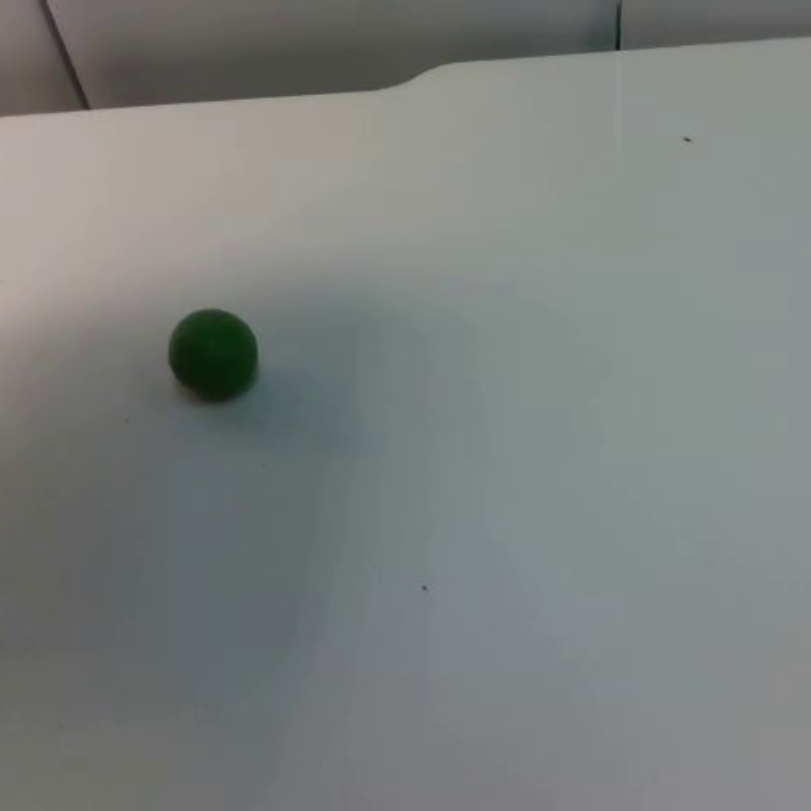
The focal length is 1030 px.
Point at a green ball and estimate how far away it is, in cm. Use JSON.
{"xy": [212, 345], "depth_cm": 50.2}
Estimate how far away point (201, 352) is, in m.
0.50
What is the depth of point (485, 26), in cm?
75.5
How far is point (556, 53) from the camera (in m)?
0.78
